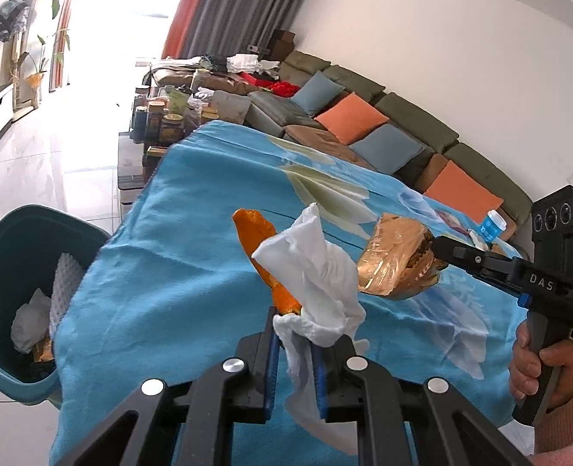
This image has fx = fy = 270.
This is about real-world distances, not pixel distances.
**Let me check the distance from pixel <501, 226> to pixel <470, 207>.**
About 934mm

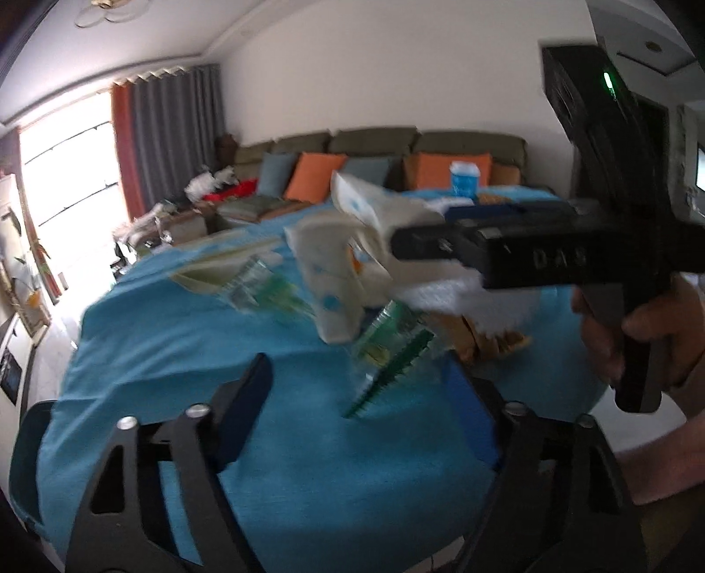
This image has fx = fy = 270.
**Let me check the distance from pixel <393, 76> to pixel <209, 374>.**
About 2154mm

